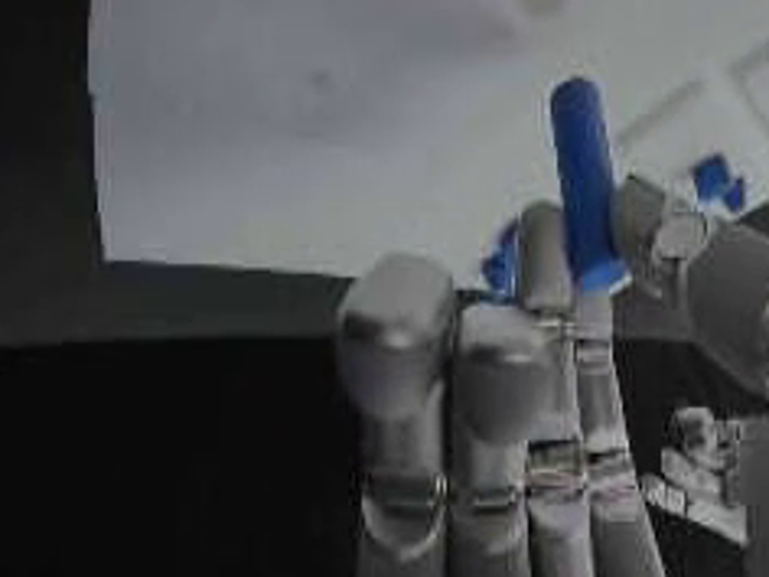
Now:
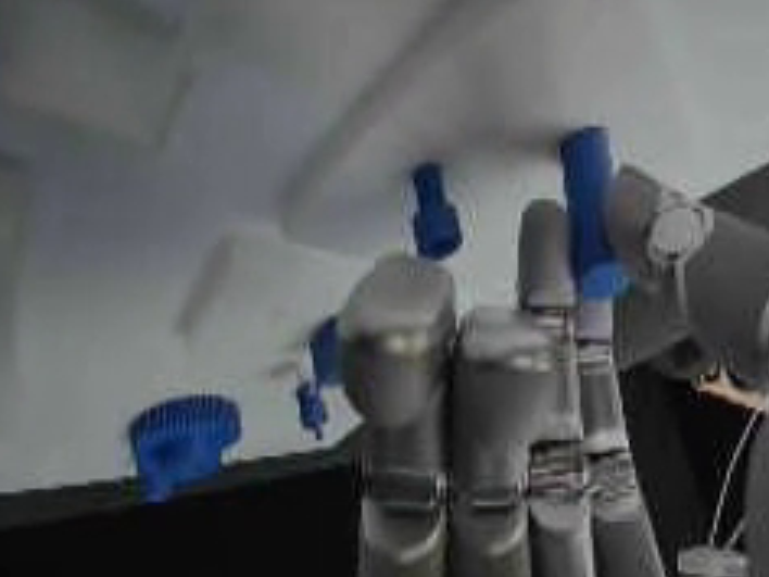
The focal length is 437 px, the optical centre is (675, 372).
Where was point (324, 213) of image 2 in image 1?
[762, 77]
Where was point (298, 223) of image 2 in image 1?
[743, 79]
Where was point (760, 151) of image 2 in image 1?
out of view
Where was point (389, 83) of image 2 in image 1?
out of view
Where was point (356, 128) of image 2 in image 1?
out of view
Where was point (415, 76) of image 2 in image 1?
out of view
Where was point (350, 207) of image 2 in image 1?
out of view
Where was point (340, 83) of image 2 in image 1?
out of view
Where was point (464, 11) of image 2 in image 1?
out of view
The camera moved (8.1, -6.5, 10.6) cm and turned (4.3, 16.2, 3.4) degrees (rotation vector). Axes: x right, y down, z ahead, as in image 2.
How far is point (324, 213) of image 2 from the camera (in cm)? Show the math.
Same point in image 1: (762, 77)
Lens distortion: too large to triangulate
Depth by eye ≈ 9.9 cm
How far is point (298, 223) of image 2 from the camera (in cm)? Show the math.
Same point in image 1: (743, 79)
Lens distortion: too large to triangulate
Depth by eye ≈ 9.6 cm
